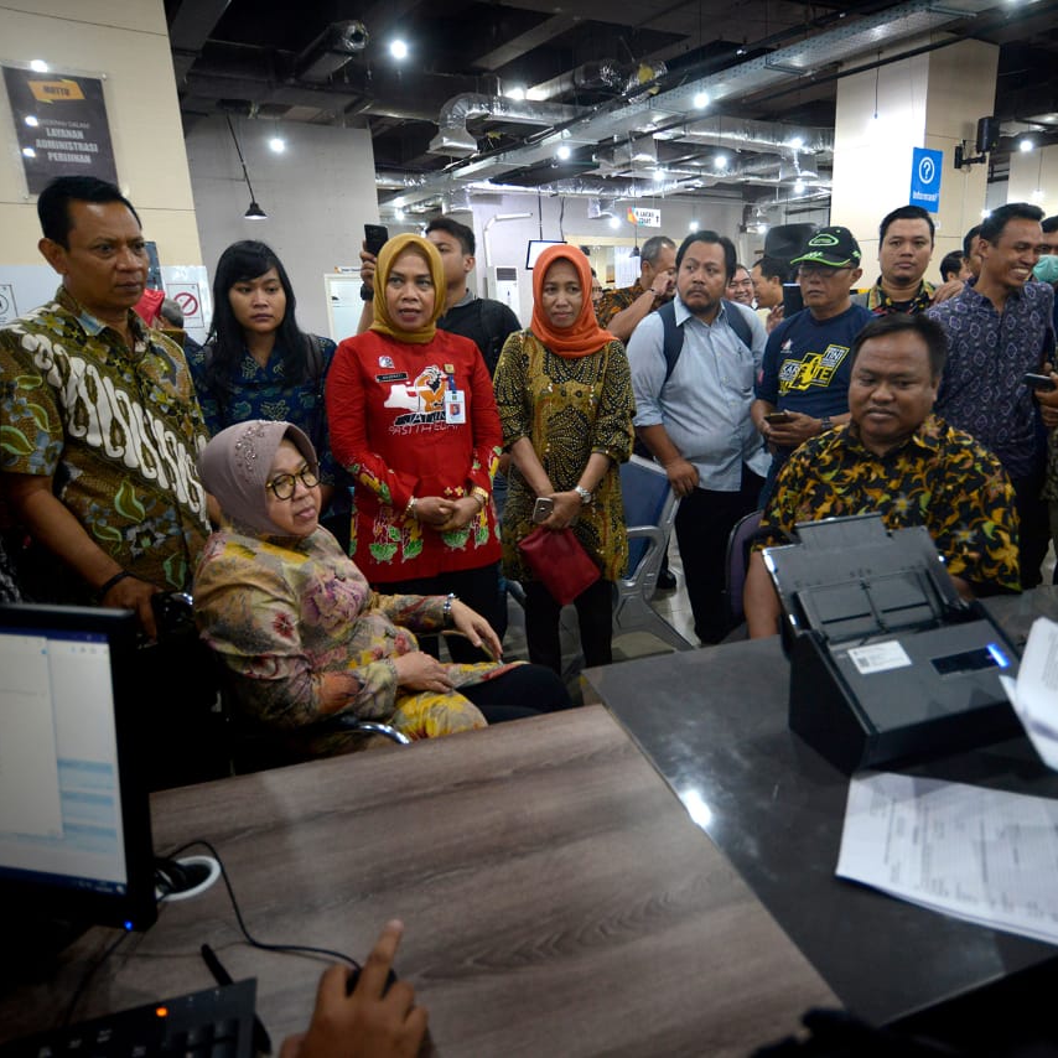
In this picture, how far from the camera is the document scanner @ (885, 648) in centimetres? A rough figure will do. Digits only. 99
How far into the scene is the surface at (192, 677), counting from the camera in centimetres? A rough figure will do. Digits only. 125
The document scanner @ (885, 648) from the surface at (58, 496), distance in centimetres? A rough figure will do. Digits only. 124
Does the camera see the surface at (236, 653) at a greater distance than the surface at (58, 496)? Nope
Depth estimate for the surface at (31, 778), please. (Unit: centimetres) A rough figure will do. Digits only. 73
